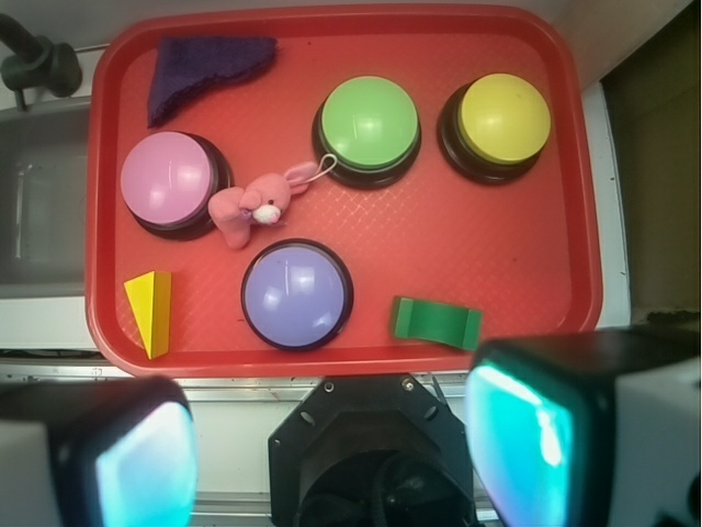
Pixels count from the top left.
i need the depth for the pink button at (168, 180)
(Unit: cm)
26.5 cm.

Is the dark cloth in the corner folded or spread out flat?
The cloth looks folded.

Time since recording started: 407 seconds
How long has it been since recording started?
407 seconds

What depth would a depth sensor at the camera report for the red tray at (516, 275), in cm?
29.1 cm.

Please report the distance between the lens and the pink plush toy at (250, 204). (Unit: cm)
25.8 cm.

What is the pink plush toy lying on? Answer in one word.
Tray

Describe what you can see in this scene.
A red tray holds four round domed buttons in different colours, along with a small pink plush toy, a dark purple cloth, a yellow block and a green block. Part of a grey sink and tap shows to the left. The gripper's glowing blue-green fingers are at the bottom of the view.

